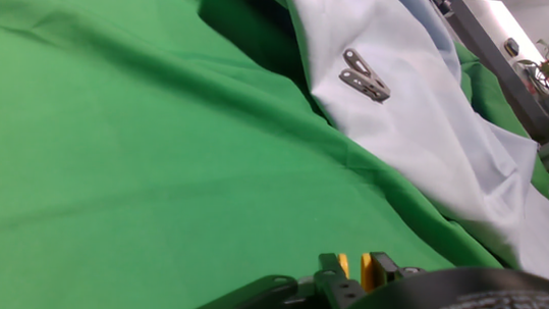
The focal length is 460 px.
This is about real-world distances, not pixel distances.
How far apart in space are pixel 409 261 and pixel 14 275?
0.897 ft

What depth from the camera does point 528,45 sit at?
232.9 centimetres

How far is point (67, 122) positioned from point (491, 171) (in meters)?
0.356

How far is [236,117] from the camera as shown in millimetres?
303

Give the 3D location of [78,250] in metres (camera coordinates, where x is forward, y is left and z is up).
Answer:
(0.194, 0.082, -0.040)

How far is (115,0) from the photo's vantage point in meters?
0.294

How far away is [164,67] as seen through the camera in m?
0.270

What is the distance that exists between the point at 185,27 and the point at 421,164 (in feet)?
0.722

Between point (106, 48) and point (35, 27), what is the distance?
35 millimetres

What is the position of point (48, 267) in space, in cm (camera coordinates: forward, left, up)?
(18.3, 8.9, -4.5)

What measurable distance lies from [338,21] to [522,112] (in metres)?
1.838

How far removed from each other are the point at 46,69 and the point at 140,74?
0.164ft

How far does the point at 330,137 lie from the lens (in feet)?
1.131

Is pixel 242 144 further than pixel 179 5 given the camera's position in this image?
No

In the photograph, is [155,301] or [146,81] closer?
[155,301]

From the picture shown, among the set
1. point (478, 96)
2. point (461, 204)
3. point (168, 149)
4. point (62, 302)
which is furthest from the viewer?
point (478, 96)

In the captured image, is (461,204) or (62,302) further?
(461,204)

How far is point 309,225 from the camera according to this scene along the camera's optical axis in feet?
0.977

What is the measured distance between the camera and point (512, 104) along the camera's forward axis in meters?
1.930

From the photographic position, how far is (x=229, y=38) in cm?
35.5

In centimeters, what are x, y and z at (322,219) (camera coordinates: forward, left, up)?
(31.1, -3.2, -4.4)

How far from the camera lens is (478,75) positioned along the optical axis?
638 millimetres

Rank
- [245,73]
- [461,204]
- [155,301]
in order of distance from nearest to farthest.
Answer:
[155,301]
[245,73]
[461,204]
